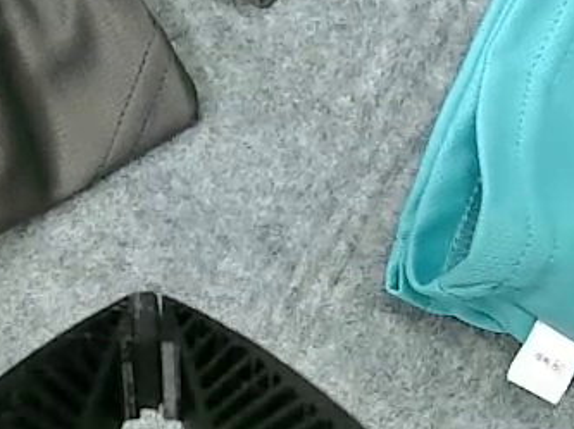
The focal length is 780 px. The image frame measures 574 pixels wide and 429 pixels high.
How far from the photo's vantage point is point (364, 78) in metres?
0.200

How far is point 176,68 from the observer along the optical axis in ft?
0.620

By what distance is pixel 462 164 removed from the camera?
19.0 cm

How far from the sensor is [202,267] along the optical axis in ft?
0.678

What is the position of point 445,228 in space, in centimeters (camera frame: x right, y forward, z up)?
(3.7, 19.3, -0.3)

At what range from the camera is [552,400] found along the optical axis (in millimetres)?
202

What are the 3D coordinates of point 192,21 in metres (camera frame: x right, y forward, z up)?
(-0.024, 0.195, 0.049)

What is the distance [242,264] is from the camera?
207mm

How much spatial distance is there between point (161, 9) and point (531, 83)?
8.9 cm

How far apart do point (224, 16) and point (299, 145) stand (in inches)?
1.49

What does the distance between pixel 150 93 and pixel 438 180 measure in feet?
0.234

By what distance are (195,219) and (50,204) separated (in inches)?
1.48

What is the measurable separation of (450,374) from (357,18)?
9.5 cm

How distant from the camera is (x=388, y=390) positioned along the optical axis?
0.214m

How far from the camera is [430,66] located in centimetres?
20.0

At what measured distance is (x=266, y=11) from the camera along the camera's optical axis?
0.644 feet

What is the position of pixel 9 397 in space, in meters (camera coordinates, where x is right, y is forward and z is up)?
(-0.038, 0.104, -0.025)
